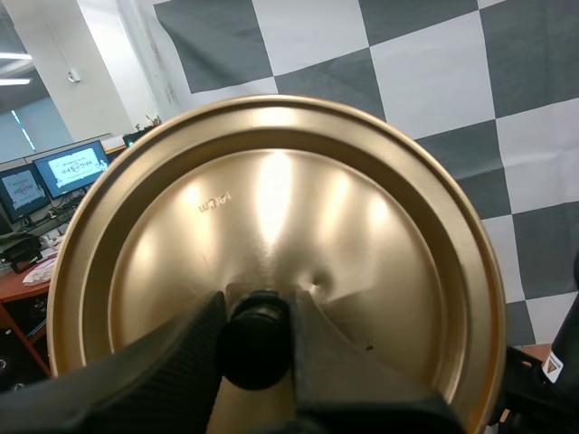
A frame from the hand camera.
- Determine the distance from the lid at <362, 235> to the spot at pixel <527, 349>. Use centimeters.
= 62.8
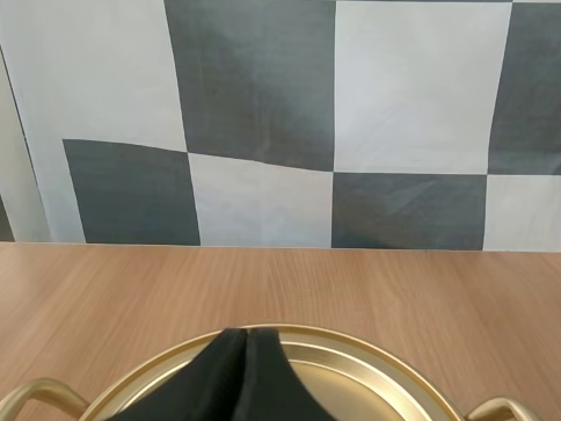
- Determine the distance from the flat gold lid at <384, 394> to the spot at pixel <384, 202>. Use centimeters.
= 27.0
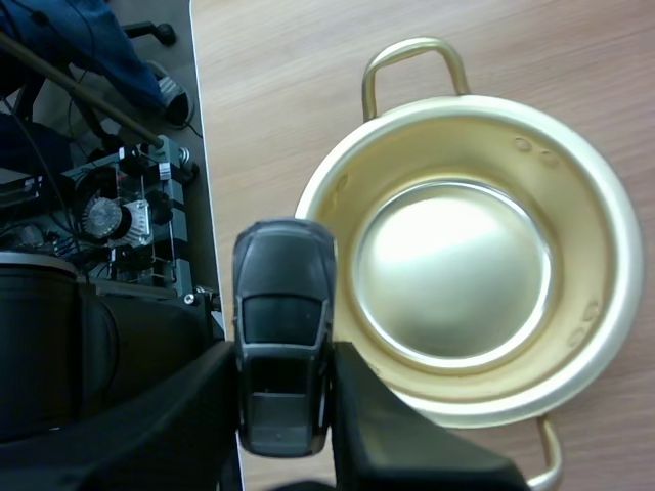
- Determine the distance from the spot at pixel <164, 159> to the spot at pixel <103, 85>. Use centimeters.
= 57.4
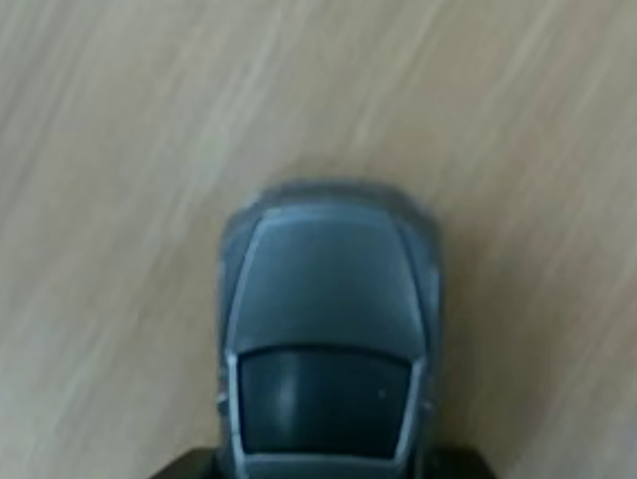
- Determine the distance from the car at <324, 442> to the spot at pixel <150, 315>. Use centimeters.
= 3.6
